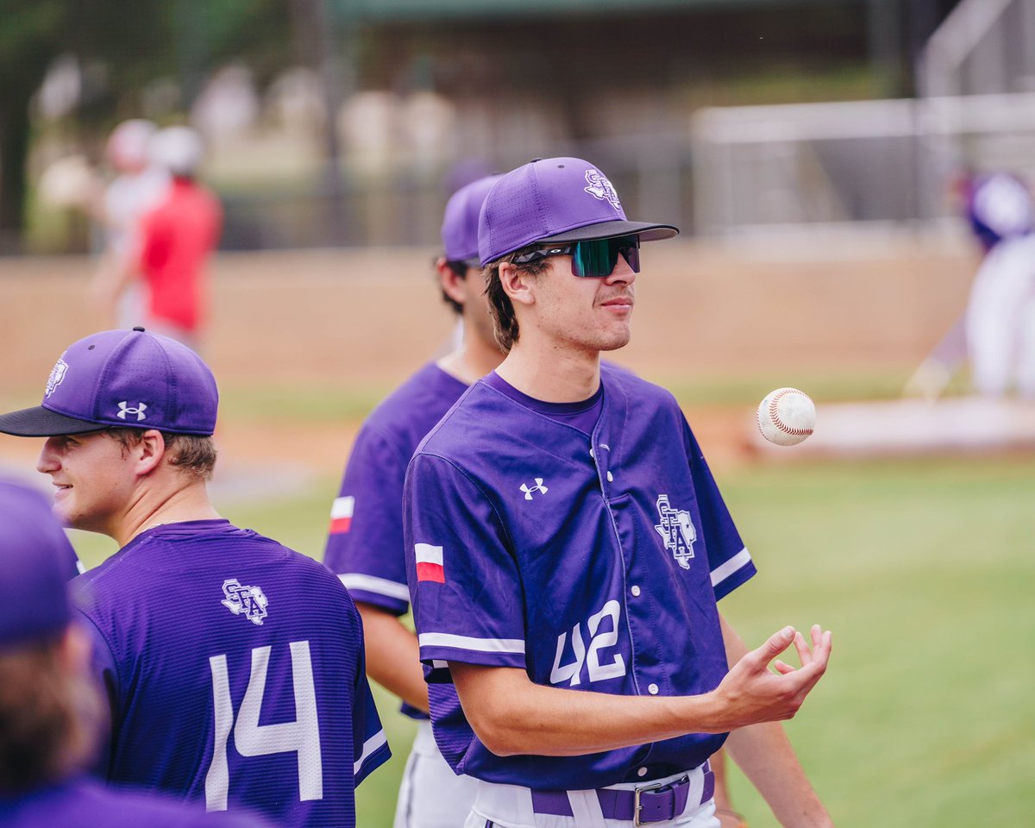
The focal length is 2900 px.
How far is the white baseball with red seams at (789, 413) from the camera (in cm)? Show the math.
Edges: (756, 417), (816, 417)
Actual size ≈ 13.3 cm
Apparent size = 816 − 756 = 60 px
Distance = focal length × actual size ÷ apparent size = 2900 × 13.3 ÷ 60 = 642.8 cm
